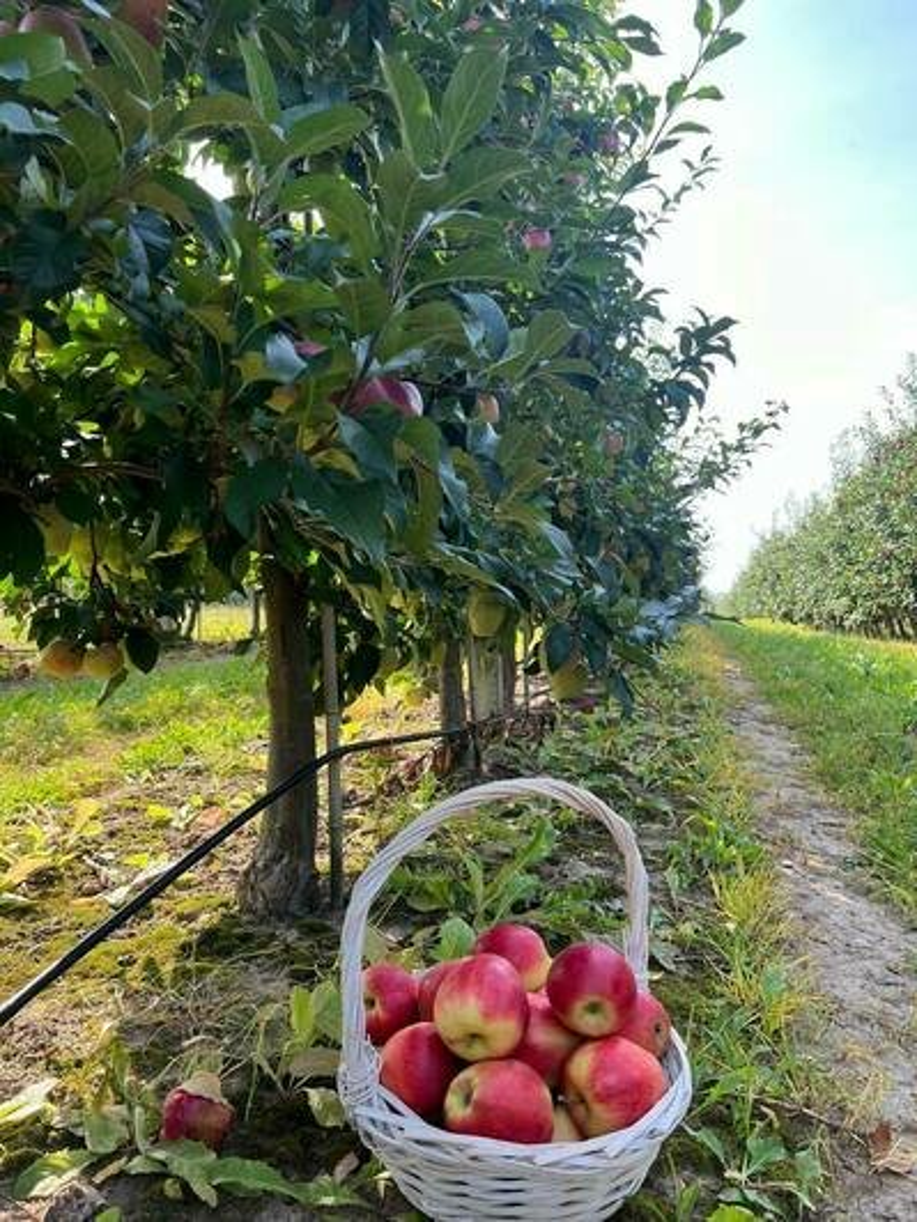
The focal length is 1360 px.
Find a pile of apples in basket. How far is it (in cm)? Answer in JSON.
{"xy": [520, 1039], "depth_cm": 105.3}
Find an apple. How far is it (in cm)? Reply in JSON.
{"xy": [499, 1103], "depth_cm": 99.0}
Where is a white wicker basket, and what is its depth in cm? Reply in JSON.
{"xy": [481, 1158], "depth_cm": 95.5}
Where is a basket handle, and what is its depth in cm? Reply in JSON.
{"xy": [465, 809], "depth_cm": 113.7}
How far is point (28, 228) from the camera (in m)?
0.79
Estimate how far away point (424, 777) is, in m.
2.33
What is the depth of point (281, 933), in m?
1.65
